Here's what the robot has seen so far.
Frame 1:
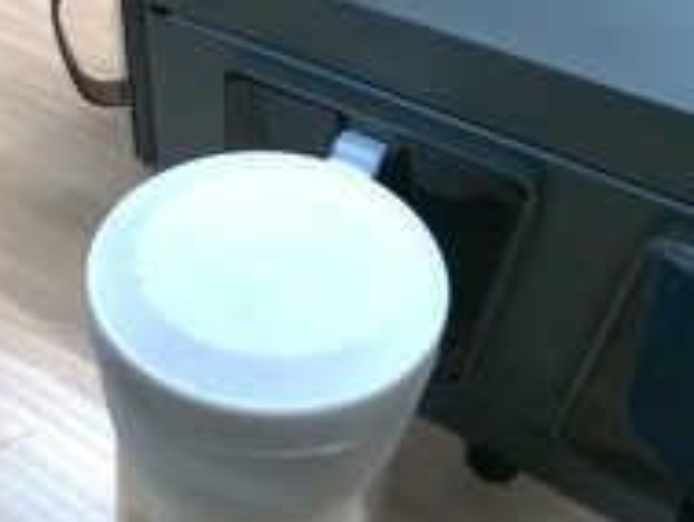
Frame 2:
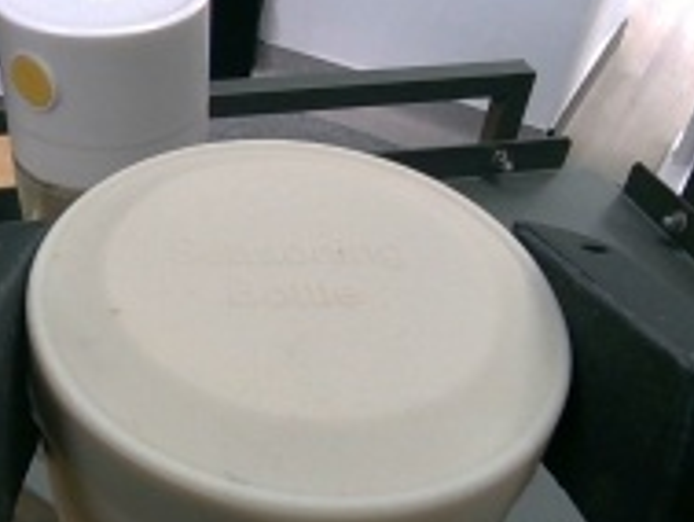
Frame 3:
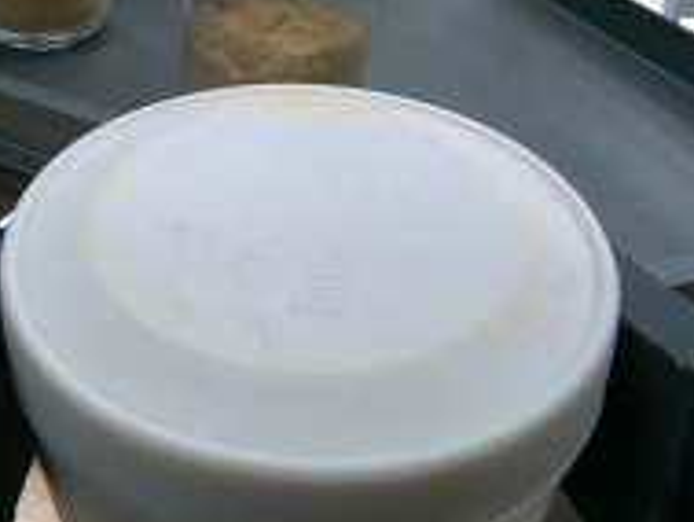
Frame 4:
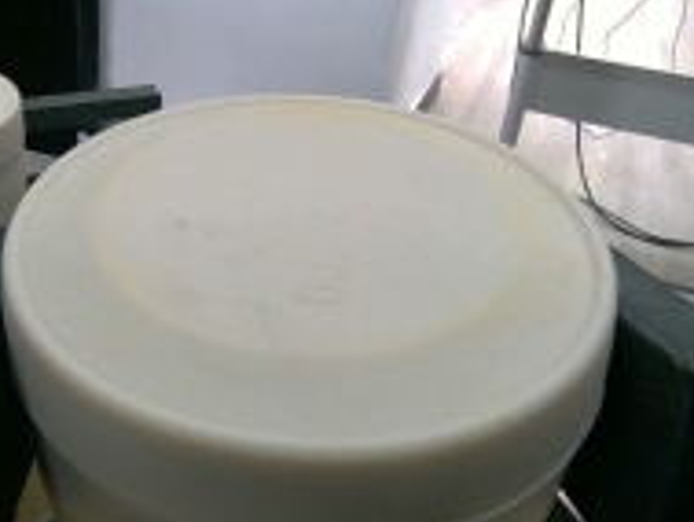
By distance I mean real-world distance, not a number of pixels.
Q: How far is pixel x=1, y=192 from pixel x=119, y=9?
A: ~196.6 cm
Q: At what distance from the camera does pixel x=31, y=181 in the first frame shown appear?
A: About 31.1 cm from the camera.
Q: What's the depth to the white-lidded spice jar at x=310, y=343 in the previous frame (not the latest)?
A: Around 6.7 cm.
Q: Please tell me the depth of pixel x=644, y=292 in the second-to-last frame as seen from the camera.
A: It's 8.7 cm away.
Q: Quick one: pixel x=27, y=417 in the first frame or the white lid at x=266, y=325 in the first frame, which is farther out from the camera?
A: It would be pixel x=27, y=417 in the first frame.
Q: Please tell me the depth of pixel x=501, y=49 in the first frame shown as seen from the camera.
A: About 15.6 cm.
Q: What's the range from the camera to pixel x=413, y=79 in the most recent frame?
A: I'd estimate 224.6 cm.
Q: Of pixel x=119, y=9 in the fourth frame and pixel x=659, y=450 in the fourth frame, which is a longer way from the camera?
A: Pixel x=119, y=9 in the fourth frame.
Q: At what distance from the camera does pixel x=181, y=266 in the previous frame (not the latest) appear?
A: I'd say 7.2 cm.
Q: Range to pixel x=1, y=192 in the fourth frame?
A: Somewhere near 15.3 cm.
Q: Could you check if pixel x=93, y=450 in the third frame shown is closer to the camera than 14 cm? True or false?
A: True.
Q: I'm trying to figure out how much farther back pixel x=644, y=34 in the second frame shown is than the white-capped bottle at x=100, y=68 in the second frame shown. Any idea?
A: Depth difference is 242.8 cm.
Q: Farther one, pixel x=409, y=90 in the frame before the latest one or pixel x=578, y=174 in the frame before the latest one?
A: Pixel x=409, y=90 in the frame before the latest one is further away.
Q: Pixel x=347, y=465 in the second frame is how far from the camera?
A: Somewhere near 6.2 cm.
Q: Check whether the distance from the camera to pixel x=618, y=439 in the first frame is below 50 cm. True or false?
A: True.
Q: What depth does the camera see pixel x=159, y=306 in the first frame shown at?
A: 11.3 cm, roughly.
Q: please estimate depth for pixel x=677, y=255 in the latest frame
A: Close to 200.8 cm.
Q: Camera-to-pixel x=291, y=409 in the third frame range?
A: Somewhere near 6.2 cm.
